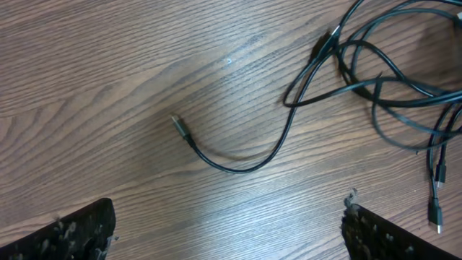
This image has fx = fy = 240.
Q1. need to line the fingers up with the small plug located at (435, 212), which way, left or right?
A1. Right.

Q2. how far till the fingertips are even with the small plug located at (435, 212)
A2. 173 mm.

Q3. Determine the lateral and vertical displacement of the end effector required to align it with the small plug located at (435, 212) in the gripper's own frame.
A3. Right: 288 mm, down: 176 mm.

